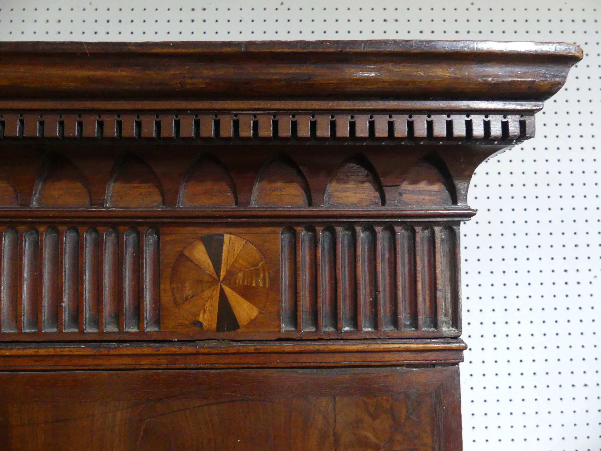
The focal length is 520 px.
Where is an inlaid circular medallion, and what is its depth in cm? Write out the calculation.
Position in the image: (220, 282)
Opposite edges: (199, 327), (240, 238)
Size in pixels = √((240 - 199)² + (327 - 238)²) = 98 px
Real size ≈ 8.5 cm
Depth = focal length · real size / size in pixels = 520 · 8.5 / 98 = 45.1 cm
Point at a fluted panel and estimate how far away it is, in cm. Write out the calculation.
Position in the image: (371, 278)
Opposite edges: (282, 277), (457, 281)
Size in pixels = √((457 - 282)² + (281 - 277)²) = 175 px
Real size ≈ 15.5 cm
Depth = focal length · real size / size in pixels = 520 · 15.5 / 175 = 46.1 cm
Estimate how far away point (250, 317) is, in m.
0.453
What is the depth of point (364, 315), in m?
0.458
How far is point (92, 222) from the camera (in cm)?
45.6
